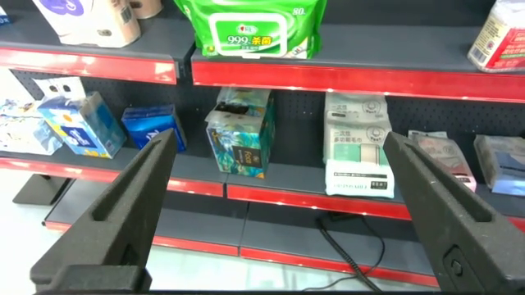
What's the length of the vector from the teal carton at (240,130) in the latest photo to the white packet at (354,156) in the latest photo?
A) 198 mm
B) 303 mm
B
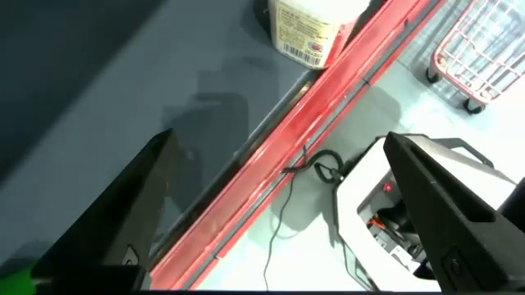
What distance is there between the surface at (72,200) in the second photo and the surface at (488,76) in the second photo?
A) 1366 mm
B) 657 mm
A
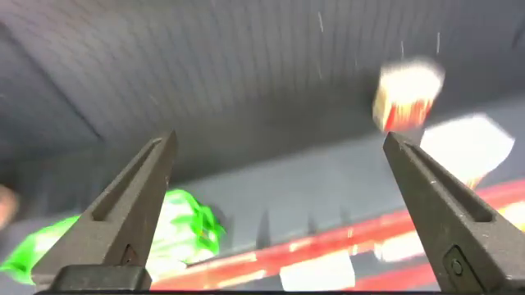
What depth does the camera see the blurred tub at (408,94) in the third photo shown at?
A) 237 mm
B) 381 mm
B
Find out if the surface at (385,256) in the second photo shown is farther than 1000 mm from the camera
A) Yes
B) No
B
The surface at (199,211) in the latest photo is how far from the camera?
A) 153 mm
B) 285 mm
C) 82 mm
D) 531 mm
B
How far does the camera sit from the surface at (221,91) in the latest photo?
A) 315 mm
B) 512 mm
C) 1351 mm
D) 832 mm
B
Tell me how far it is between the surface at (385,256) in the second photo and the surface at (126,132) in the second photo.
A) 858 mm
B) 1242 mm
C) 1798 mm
A
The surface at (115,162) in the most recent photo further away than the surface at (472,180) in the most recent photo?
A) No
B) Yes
B
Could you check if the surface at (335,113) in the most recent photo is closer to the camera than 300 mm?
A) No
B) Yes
A
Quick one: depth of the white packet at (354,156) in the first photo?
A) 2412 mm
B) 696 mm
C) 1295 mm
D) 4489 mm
B
